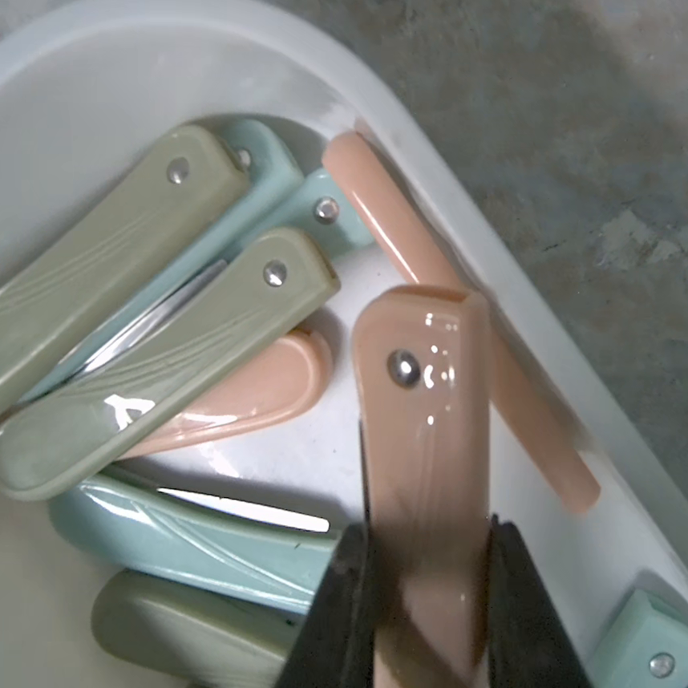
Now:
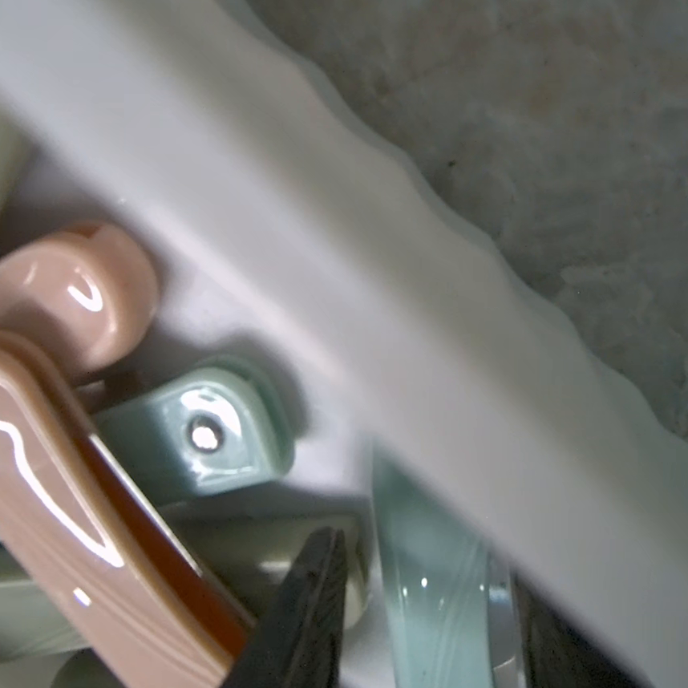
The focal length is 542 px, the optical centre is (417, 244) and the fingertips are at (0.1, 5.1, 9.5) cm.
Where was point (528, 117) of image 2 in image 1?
[594, 329]
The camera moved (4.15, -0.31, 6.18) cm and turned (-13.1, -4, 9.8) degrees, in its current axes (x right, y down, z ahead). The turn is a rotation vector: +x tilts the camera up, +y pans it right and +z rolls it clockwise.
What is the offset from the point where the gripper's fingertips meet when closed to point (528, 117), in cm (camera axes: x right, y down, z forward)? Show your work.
In image 1: (594, 329)
Lens distortion: small
Corrected for the turn = (594, 329) rotated by (13.1, 4, -9.8) degrees = (638, 170)
Disparity in x = 638 − 528 = 110 px
Pixels from centre = 638 − 417 = 221 px
Depth = (focal length × move right − pixels from centre × move ahead) ÷ disparity = (542 × 4.15 − 221 × 6.18) ÷ 110 = (2249.3 − 1365.78) ÷ 110 = 883.52 ÷ 110 = 8.0 cm
Right of the camera = (x − centre x) × depth ÷ focal length = (528 − 417) × 8.0 ÷ 542 = 1.6 cm
Down from the camera = (y − centre y) × depth ÷ focal length = (117 − 244) × 8.0 ÷ 542 = -1.9 cm
From the fingertips = (right, down, depth) − fingertips = (1.6, -1.9, 8.0) − (0.1, 5.1, 9.5) = (1.5, -7.0, -1.5) cm
Is that point where the fingertips would close? no
